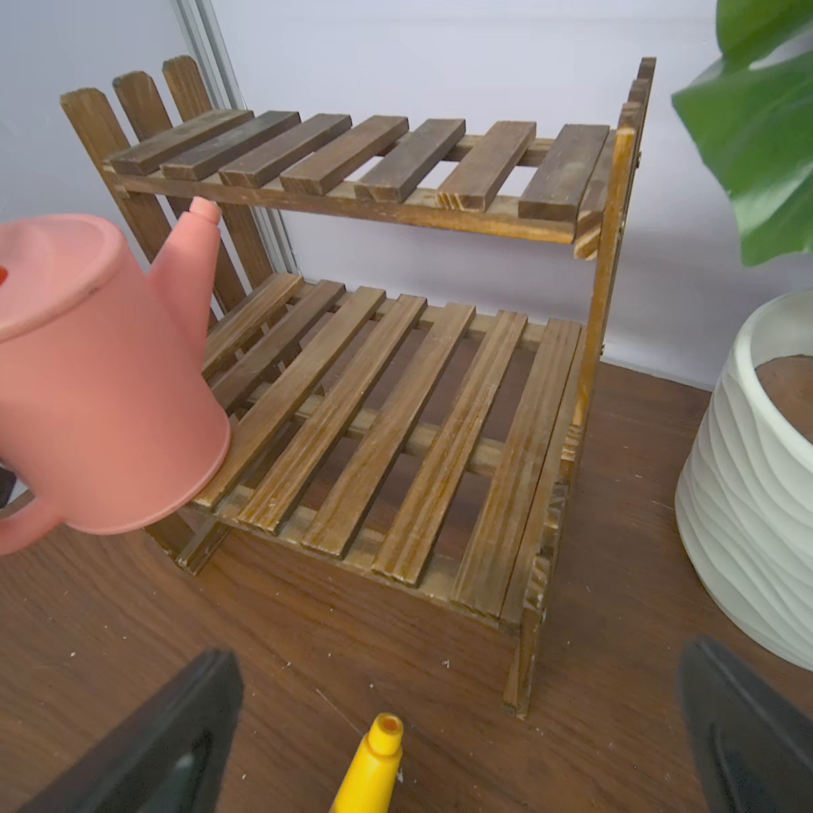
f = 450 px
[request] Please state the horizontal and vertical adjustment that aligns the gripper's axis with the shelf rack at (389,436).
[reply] 3.1 cm to the left and 4.6 cm down
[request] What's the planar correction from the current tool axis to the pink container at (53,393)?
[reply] 16.6 cm to the left and 0.7 cm up
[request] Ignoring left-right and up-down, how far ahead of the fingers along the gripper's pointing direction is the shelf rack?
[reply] 17.1 cm
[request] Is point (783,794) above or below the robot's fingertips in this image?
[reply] below
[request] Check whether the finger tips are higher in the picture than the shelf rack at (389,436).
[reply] no
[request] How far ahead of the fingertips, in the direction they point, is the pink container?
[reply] 11.2 cm
